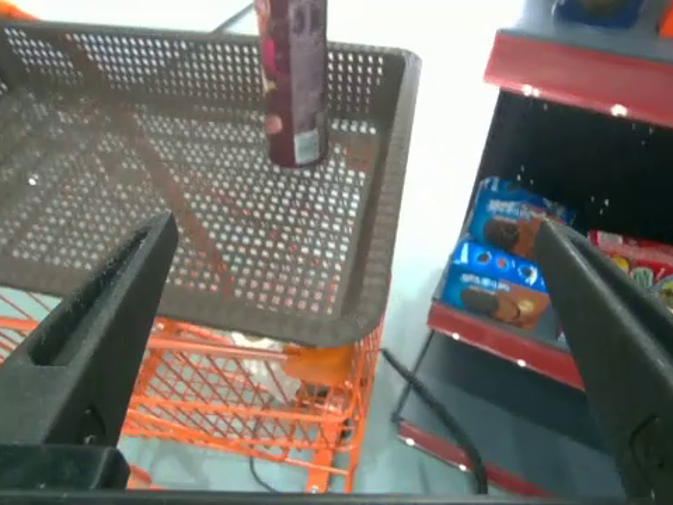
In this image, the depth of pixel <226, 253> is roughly 16.5 in.
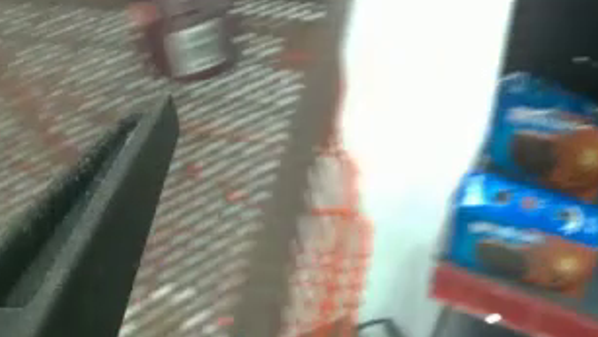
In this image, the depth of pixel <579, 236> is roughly 20.6 in.
